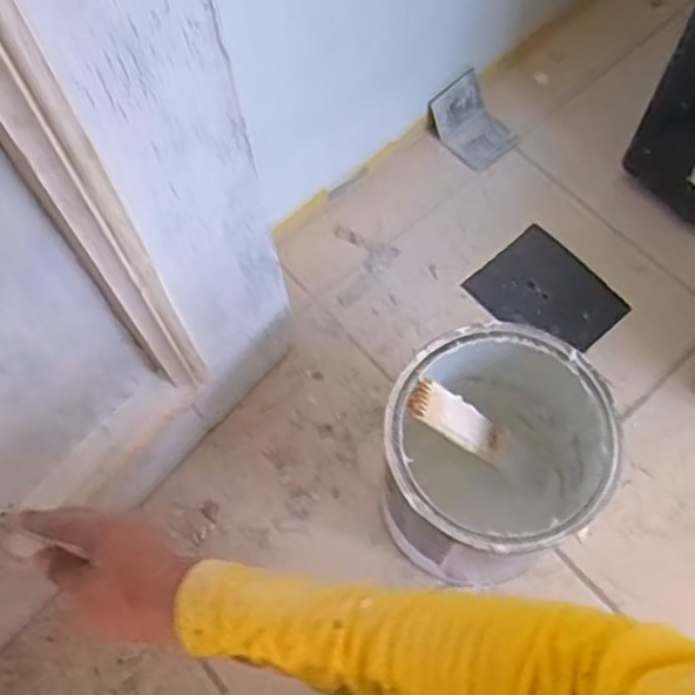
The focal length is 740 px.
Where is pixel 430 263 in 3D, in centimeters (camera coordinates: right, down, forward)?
(9.2, -9.4, 83.1)

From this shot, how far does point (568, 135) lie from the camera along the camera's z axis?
87.1 centimetres

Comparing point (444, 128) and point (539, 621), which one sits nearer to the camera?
point (539, 621)

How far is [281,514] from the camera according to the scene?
0.72m

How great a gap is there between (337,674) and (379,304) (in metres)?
0.47

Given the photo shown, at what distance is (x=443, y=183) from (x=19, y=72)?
0.61 metres

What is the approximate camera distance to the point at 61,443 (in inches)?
22.69

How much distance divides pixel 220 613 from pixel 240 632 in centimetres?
1.6

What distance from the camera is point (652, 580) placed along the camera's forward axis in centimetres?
69.1

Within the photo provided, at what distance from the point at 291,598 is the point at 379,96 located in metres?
0.58

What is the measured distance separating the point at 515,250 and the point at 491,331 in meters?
0.29

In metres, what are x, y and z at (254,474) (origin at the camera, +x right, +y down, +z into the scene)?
(-0.093, 0.126, 0.738)

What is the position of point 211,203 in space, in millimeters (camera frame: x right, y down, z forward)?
(-92, -98, 505)

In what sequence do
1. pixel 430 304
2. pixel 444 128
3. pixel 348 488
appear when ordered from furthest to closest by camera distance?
pixel 444 128 → pixel 430 304 → pixel 348 488

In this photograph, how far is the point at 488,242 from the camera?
2.756 feet

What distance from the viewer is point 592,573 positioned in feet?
2.27

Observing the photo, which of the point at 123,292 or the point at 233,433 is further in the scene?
the point at 233,433

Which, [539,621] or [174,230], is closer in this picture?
[539,621]

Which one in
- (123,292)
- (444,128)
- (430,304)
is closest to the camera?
(123,292)

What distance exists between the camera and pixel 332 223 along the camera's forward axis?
0.84 metres

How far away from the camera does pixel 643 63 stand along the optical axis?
35.42 inches

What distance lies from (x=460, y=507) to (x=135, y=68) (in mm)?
482

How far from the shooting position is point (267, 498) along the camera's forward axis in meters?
0.73
